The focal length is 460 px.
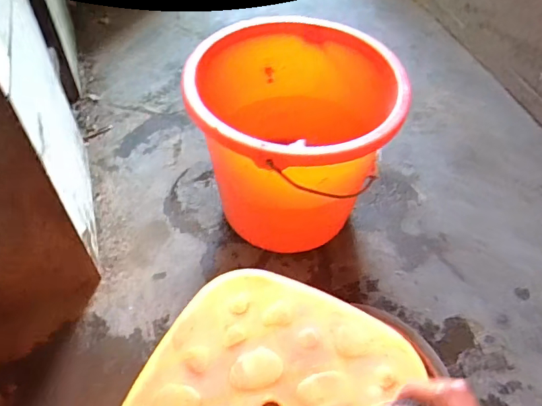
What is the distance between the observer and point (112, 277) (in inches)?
31.81

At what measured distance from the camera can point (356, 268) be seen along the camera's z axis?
2.741 feet

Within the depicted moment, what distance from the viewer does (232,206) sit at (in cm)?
80.1

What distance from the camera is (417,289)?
809 millimetres

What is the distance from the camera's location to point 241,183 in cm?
76.9

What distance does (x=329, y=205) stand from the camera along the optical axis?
80.6 centimetres

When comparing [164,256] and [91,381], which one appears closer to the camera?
[91,381]

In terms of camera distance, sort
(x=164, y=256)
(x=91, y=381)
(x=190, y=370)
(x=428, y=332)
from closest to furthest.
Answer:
(x=190, y=370), (x=91, y=381), (x=428, y=332), (x=164, y=256)

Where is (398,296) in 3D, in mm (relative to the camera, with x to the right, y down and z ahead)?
(226, 165, 807)

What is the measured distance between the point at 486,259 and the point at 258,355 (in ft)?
1.93

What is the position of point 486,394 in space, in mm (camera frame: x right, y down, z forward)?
(335, 298, 710)

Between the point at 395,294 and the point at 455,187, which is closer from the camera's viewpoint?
the point at 395,294

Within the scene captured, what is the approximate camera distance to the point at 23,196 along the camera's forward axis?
1.969 feet

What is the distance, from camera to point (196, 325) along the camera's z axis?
444mm

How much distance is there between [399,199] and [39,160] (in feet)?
2.18

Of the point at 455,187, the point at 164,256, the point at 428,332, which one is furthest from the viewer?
the point at 455,187

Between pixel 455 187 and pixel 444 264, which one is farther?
pixel 455 187

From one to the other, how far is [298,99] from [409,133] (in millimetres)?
322

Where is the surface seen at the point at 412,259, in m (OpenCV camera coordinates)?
(0.265, 0.105, 0.856)

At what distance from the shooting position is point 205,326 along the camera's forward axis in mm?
444

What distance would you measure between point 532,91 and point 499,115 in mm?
119

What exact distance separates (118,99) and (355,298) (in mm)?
728

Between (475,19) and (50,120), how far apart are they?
3.431ft
